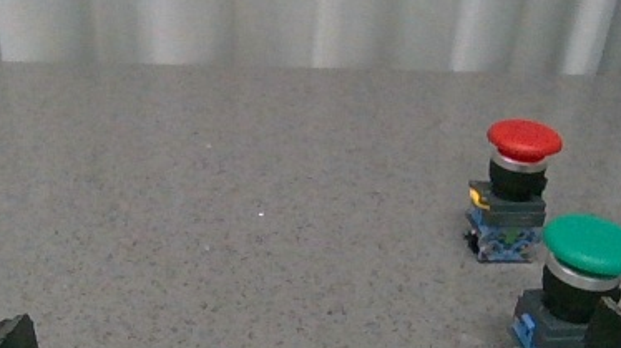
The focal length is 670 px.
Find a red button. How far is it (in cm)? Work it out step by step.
Pixel: (525, 141)
Endpoints: (487, 135), (562, 146)
Apparent size = sqrt((562 - 487)^2 + (146 - 135)^2) = 76 px
Actual size ≈ 3.8 cm
Distance from the camera = focal length * actual size / apparent size = 670 * 3.8 / 76 = 33.5 cm
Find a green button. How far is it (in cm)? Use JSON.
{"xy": [591, 244], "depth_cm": 26.4}
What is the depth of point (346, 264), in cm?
37.8
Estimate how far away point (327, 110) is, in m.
0.58
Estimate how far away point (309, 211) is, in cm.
42.7
